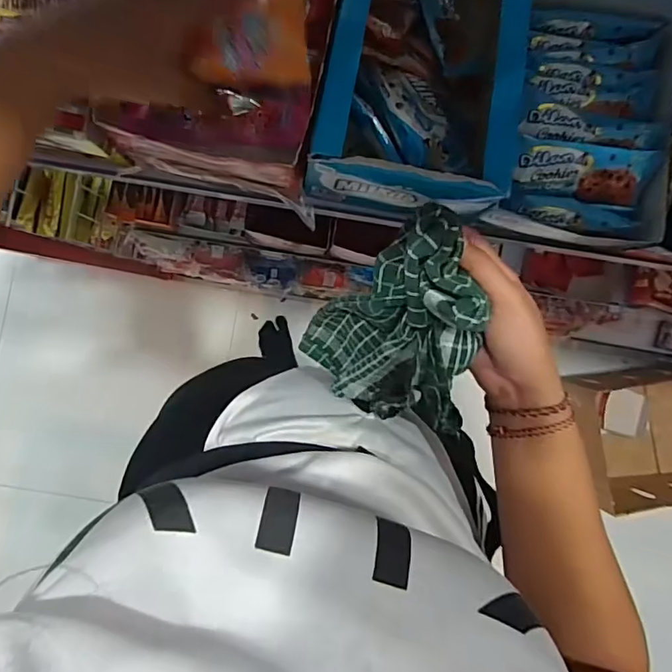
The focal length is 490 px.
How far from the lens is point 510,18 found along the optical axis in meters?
0.337

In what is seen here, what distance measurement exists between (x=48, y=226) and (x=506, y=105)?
629 millimetres

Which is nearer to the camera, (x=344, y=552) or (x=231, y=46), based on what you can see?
(x=344, y=552)

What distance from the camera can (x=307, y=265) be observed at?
1047 mm

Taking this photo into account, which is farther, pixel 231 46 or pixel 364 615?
pixel 231 46

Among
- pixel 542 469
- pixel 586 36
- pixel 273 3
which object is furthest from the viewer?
pixel 586 36

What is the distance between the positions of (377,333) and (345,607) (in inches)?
8.18

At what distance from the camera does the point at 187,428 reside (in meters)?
0.478

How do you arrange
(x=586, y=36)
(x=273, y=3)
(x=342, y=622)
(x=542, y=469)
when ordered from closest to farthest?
(x=342, y=622) < (x=273, y=3) < (x=542, y=469) < (x=586, y=36)

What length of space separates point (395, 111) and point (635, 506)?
124.7 centimetres

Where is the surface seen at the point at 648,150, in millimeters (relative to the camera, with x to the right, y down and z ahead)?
(248, -151, 389)

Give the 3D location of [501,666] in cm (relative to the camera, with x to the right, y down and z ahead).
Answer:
(6.5, 13.0, 22.1)

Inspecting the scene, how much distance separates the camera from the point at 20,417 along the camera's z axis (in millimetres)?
1315

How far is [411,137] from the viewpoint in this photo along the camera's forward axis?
373mm

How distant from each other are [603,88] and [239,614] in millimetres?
450

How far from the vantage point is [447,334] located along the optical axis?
1.098 feet

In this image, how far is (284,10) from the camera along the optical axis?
0.890ft

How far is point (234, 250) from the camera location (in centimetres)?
97.2

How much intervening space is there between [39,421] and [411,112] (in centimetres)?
137.7

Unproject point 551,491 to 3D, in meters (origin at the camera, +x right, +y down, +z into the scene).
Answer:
(0.144, 0.101, 0.357)

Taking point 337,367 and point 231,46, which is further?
point 337,367

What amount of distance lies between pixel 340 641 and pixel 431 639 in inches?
1.52

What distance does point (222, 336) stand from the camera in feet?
4.285
